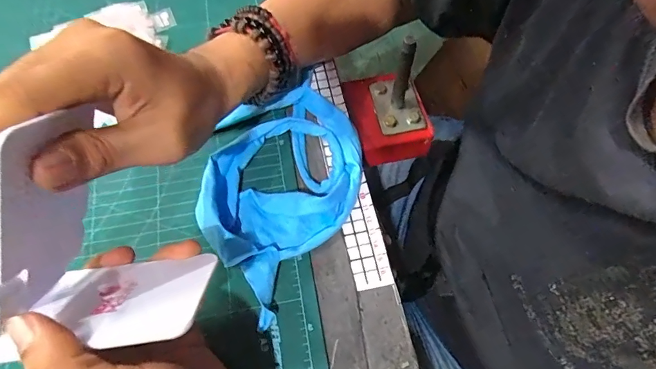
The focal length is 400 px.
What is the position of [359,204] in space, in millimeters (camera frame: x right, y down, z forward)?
(25, 15, 316)

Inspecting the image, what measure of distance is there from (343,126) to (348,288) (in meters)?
0.13

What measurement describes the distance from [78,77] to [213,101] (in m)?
0.08

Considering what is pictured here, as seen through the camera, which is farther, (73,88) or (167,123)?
(167,123)

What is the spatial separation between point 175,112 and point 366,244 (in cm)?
16.4

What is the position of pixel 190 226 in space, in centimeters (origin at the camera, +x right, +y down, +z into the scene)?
(-10.5, 3.2, 31.1)

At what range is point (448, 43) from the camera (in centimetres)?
36.3

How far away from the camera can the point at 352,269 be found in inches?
11.66

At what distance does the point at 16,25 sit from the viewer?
1.331ft

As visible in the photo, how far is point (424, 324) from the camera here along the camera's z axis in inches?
18.24

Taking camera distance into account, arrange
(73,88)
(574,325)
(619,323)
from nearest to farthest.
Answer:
1. (73,88)
2. (619,323)
3. (574,325)

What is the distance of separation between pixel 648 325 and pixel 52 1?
54.7 cm

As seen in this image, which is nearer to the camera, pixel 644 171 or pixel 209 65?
pixel 644 171

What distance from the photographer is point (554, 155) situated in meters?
0.25

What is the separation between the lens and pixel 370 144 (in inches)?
14.38

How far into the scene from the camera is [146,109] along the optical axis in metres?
0.20

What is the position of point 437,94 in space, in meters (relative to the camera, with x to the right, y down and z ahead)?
(0.104, -0.086, 0.385)

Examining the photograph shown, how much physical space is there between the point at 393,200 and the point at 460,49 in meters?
0.23

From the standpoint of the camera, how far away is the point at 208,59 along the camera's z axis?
260mm

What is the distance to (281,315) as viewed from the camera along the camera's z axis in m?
0.28

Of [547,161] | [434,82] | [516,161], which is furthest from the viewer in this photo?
[434,82]

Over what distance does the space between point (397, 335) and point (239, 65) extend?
210 millimetres
